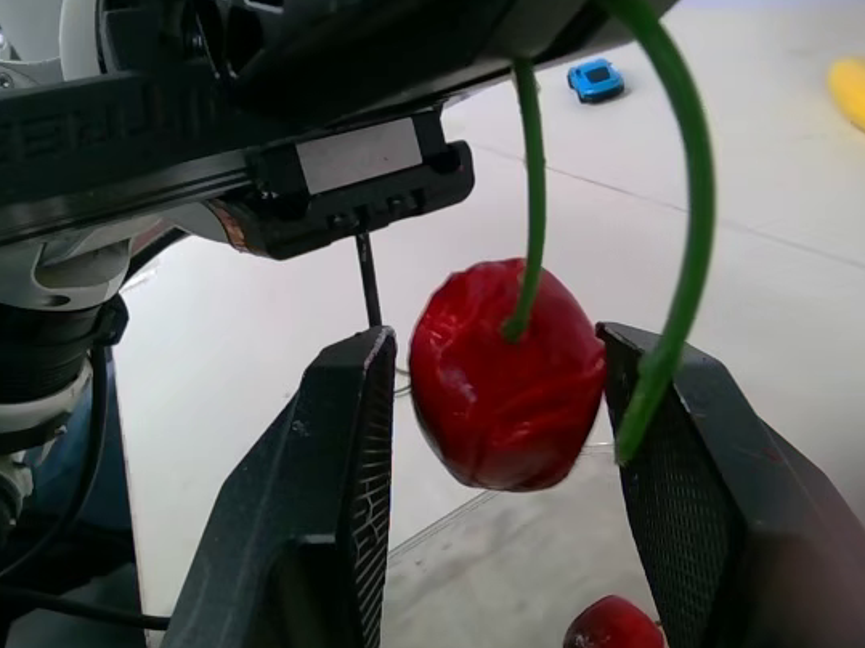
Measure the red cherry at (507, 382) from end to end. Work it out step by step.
Physical span: about 2.9 cm
Endpoints: (507, 260), (507, 490)
Apparent span = 490 - 260 = 230 px
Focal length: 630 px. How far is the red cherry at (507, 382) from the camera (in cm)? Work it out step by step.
Depth = focal length * physical span / apparent span = 630 * 2.9 / 230 = 7.9 cm
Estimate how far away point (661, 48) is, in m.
0.07
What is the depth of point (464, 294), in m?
0.08
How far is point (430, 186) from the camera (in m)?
0.11
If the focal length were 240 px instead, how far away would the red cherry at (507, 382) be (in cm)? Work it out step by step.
Depth = focal length * physical span / apparent span = 240 * 2.9 / 230 = 3.0 cm
